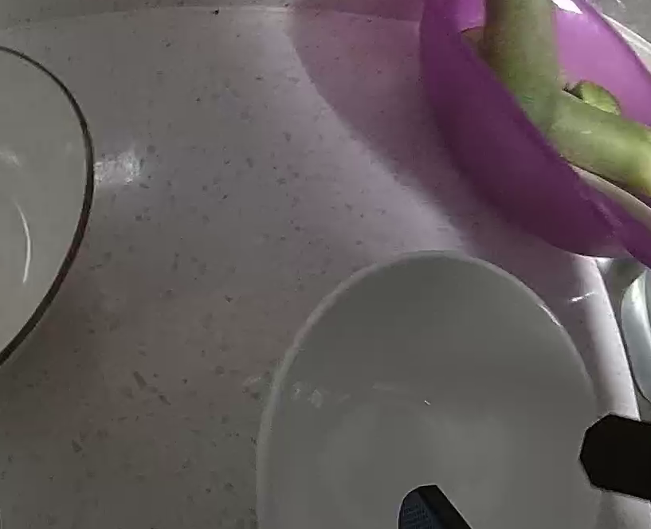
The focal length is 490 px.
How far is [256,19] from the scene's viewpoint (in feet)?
0.924

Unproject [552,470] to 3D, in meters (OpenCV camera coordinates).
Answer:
(0.097, 0.076, 0.174)

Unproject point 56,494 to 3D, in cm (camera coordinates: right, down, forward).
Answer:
(-9.0, 7.7, 13.7)

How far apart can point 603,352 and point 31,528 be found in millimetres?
310

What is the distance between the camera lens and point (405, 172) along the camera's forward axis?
0.263 meters

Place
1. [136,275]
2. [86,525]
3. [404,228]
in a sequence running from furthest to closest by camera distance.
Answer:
[404,228]
[136,275]
[86,525]

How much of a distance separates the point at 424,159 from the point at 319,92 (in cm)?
6.8

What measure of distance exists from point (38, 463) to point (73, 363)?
0.039m

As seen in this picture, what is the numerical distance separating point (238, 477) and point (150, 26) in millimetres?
241

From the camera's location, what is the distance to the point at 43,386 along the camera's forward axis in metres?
0.152

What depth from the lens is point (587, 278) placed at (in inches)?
11.44

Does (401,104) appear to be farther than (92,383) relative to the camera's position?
Yes

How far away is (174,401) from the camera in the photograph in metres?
0.168

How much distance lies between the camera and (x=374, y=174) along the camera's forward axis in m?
0.254

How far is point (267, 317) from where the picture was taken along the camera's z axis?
19.7 cm

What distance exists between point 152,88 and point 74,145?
0.096 meters

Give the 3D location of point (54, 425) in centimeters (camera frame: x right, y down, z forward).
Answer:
(-9.3, 5.5, 14.7)

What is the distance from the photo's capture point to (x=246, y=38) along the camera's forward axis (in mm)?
269

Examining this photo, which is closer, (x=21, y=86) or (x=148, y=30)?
(x=21, y=86)

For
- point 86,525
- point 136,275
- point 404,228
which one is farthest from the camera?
point 404,228

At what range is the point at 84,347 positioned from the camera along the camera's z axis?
16.4 cm

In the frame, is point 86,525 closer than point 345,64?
Yes

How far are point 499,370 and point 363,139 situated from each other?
0.141 meters
